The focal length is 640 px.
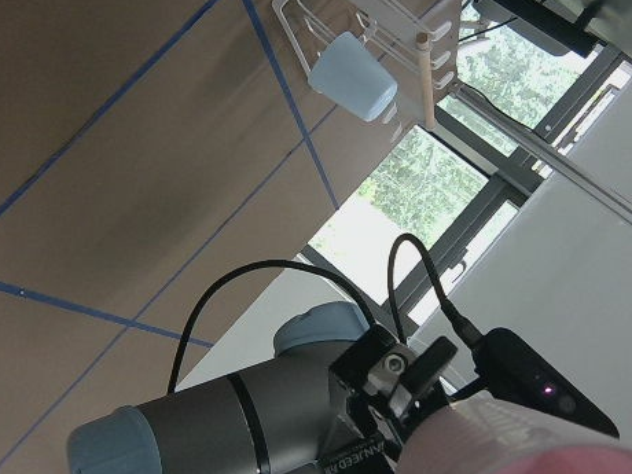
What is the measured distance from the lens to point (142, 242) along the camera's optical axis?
2.817 feet

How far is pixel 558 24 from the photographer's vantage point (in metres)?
1.150

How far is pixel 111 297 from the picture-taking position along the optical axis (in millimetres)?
897

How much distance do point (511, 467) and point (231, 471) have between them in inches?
11.79

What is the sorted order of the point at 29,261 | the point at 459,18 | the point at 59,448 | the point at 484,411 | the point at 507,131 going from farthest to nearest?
the point at 507,131
the point at 459,18
the point at 59,448
the point at 29,261
the point at 484,411

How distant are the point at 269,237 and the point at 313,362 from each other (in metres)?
0.693

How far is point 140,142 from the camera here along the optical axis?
710 mm

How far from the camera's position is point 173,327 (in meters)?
1.139

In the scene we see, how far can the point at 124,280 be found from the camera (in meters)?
0.891

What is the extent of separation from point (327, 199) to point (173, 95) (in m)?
0.642

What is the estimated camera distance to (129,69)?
62.1cm

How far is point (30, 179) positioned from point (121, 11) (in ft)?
0.597

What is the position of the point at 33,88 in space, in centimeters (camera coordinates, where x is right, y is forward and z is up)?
(-23.6, 55.1, 12.5)

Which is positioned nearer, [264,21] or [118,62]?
[118,62]

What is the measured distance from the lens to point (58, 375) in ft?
3.044

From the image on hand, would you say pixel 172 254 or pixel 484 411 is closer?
pixel 484 411

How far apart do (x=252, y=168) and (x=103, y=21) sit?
1.362 feet

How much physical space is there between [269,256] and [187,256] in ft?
1.008

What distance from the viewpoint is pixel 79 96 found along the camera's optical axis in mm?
597

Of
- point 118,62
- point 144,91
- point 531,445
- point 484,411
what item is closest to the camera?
point 531,445

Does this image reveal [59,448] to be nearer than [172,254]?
No

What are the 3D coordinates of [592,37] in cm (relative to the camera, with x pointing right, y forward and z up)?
(50.1, 112.4, 36.1)

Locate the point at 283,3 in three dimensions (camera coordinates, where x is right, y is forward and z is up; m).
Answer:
(-0.036, 0.727, 0.266)
